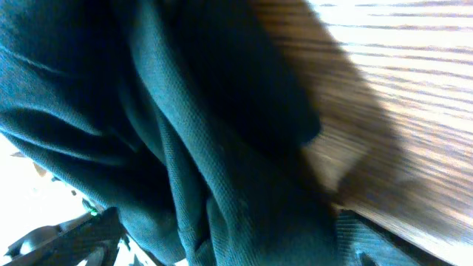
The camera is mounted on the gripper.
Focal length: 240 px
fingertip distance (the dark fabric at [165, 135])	43 mm
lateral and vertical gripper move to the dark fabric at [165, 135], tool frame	left: 27 mm and up: 30 mm
